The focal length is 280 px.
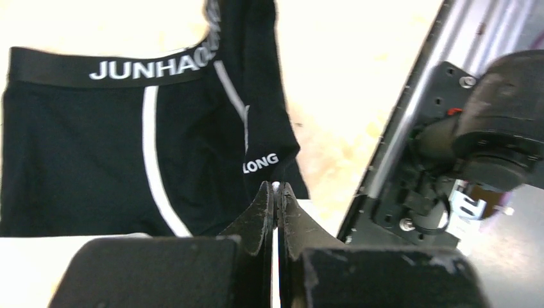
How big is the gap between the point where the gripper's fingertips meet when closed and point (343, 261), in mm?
118

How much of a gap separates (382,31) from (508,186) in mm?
208

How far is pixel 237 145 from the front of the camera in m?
0.269

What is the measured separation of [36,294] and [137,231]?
0.096 m

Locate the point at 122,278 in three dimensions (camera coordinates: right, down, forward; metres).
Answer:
(-0.017, 0.014, 0.031)

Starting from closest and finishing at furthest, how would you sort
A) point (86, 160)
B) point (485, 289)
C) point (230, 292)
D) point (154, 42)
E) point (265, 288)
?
point (230, 292), point (265, 288), point (86, 160), point (154, 42), point (485, 289)

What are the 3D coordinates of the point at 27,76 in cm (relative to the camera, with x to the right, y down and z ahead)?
(-22.6, -7.1, 24.9)

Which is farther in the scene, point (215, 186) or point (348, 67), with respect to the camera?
point (348, 67)

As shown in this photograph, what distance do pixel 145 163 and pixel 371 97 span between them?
0.790ft

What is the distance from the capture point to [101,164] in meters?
0.250

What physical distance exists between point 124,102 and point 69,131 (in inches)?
2.11

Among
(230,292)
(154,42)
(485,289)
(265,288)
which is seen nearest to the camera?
(230,292)

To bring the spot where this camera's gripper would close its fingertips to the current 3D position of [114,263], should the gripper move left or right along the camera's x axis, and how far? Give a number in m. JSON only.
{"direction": "left", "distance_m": 0.019}

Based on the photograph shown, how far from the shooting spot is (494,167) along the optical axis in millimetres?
178

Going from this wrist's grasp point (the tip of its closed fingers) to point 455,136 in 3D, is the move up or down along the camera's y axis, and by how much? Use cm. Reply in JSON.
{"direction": "up", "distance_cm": 3.2}

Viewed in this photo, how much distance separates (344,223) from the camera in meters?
0.284

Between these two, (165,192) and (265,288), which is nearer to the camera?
(265,288)

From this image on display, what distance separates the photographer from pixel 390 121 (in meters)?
0.303

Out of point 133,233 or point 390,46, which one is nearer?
point 133,233

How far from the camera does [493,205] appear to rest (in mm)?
307

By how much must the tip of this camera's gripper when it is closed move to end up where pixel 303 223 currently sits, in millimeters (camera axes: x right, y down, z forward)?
(9, 3, -60)

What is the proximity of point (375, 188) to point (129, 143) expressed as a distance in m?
0.248

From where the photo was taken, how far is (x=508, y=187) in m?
0.186

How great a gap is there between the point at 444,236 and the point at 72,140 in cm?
37.8

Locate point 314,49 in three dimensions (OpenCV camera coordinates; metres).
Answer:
(0.041, -0.113, 0.298)

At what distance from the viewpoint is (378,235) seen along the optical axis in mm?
286

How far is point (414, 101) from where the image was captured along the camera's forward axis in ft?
1.006
